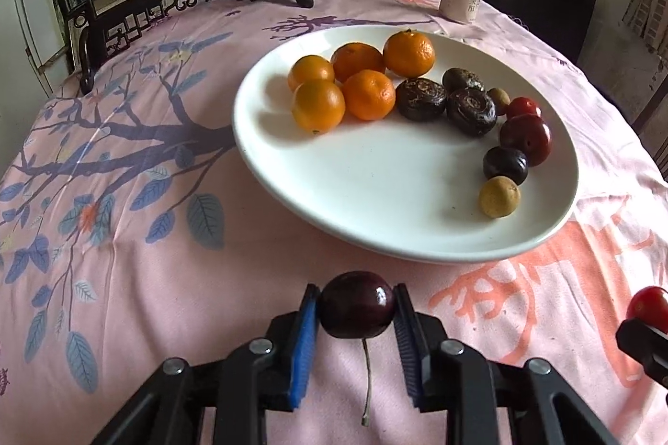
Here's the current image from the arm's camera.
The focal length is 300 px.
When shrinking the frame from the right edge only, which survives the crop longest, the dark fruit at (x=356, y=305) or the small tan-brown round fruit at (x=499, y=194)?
The dark fruit
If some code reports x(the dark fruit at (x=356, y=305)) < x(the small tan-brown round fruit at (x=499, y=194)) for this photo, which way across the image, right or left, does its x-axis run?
Right
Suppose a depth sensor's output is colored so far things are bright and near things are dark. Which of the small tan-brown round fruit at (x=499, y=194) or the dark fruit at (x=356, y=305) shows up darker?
The dark fruit
